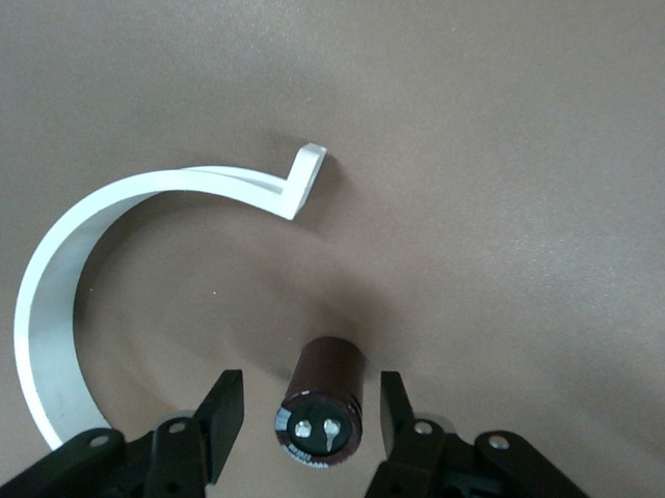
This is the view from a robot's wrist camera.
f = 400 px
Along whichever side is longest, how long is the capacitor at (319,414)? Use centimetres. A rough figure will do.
5cm.

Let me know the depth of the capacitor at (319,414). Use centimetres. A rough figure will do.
13cm.

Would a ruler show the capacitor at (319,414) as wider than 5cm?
No.

